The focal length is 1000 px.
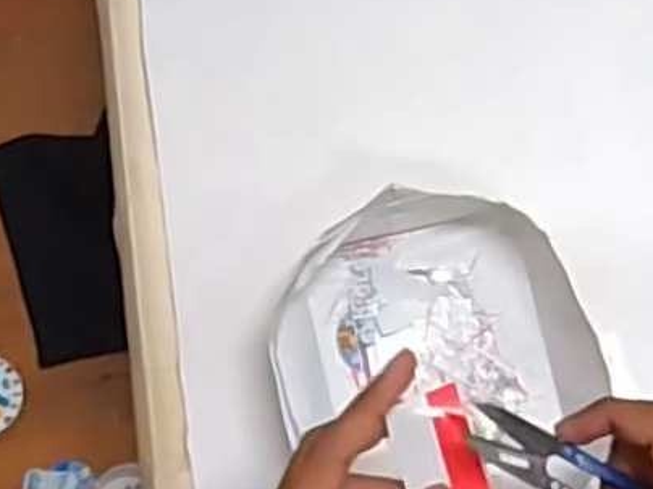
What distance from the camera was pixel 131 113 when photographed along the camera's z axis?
0.611m

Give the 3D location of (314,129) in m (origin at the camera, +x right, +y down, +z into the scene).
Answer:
(-0.006, -0.069, 0.597)

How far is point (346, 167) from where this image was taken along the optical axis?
1.930 ft

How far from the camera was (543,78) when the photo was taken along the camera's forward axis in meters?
0.585

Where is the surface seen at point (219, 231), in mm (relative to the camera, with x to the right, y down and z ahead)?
(-60, -8, 586)

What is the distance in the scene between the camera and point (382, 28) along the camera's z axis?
0.610 m

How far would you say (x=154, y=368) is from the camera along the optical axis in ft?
1.862

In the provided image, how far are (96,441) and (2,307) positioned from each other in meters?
0.120

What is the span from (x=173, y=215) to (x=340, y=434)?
23.8cm

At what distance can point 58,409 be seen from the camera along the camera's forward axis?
73.3 centimetres

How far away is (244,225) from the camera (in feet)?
1.922

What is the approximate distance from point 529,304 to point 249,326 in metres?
0.156

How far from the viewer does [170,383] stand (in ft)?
1.849

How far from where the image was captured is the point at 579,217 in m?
0.558

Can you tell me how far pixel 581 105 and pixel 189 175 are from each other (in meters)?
0.235

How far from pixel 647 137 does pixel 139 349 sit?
31.6 cm

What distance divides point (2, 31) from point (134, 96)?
278 mm

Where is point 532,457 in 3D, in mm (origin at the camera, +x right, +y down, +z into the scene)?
(83, 84, 400)
